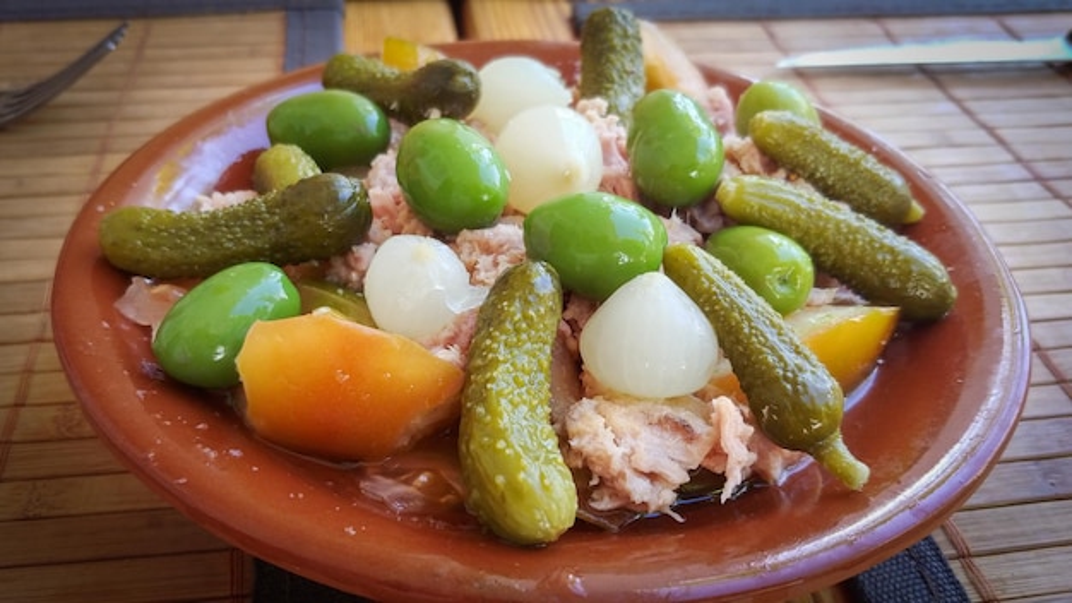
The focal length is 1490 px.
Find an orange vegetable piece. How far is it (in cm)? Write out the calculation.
Pixel: (343, 388)
Edges: (238, 372), (459, 406)
Span in the image = sqrt((459 - 238)^2 + (406 - 372)^2) = 224 px
Actual span: about 3.8 cm
Depth = focal length * actual span / span in the image = 1490 * 3.8 / 224 = 25.3 cm
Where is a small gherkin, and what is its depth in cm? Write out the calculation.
Pixel: (238, 232)
Edges: (101, 249), (369, 211)
Span in the image = sqrt((369 - 101)^2 + (249 - 211)^2) = 271 px
Actual span: about 5.1 cm
Depth = focal length * actual span / span in the image = 1490 * 5.1 / 271 = 28.0 cm
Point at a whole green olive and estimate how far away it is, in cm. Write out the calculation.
Pixel: (221, 322)
Edges: (163, 369), (281, 271)
Span in the image = sqrt((281 - 163)^2 + (369 - 271)^2) = 153 px
Actual span: about 2.7 cm
Depth = focal length * actual span / span in the image = 1490 * 2.7 / 153 = 26.3 cm
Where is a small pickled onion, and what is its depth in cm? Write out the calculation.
Pixel: (649, 340)
Edges: (584, 328), (718, 355)
Span in the image = sqrt((718 - 584)^2 + (355 - 328)^2) = 137 px
Actual span: about 2.4 cm
Depth = focal length * actual span / span in the image = 1490 * 2.4 / 137 = 26.1 cm
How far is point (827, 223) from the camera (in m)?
0.290
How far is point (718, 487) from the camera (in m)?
0.255
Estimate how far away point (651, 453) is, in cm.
25.0
